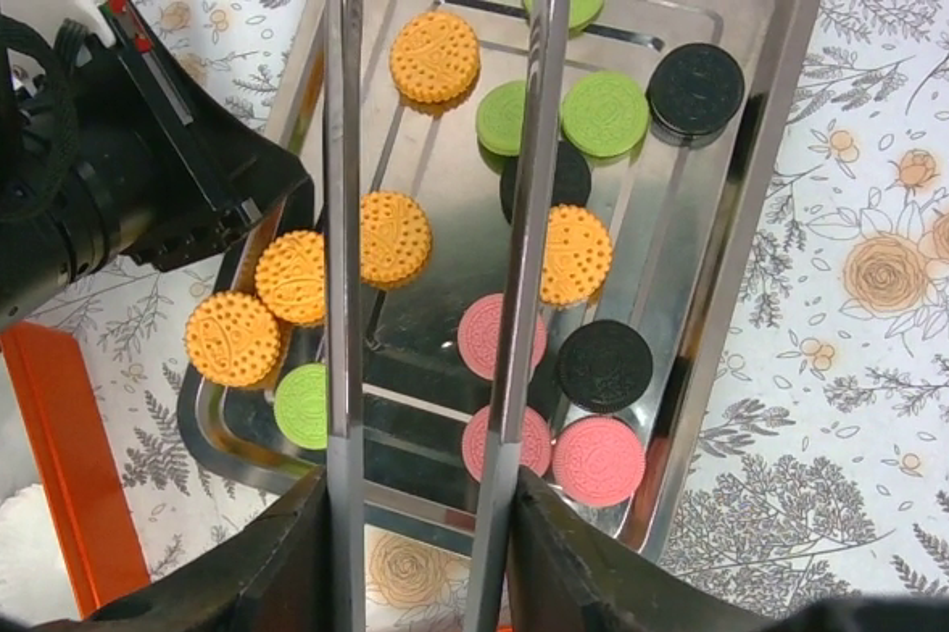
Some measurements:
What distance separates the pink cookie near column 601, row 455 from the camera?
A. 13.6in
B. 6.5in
A
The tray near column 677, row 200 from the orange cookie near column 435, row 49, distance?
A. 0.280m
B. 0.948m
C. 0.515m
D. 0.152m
D
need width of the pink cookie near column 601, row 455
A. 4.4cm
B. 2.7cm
A
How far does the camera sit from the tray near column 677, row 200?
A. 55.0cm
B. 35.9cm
B
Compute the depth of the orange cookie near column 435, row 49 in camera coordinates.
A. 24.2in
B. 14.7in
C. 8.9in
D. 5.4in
B
